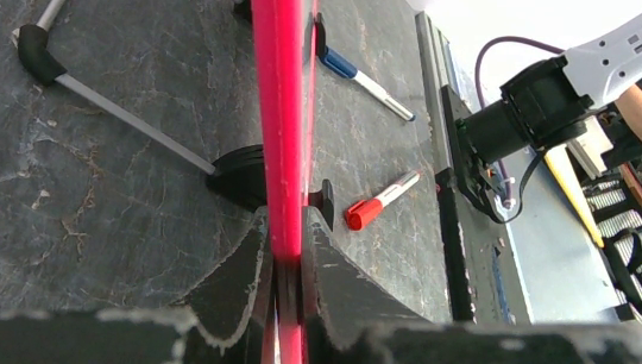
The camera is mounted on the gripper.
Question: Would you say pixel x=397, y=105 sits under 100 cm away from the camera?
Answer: Yes

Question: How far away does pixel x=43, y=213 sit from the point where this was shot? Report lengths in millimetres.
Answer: ~178 mm

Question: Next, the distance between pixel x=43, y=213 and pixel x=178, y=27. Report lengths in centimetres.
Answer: ~15.1 cm

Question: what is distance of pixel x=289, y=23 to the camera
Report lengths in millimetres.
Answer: ~62 mm

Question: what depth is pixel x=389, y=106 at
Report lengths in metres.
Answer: ~0.494 m

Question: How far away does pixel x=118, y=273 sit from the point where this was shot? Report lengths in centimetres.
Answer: ~19.2 cm

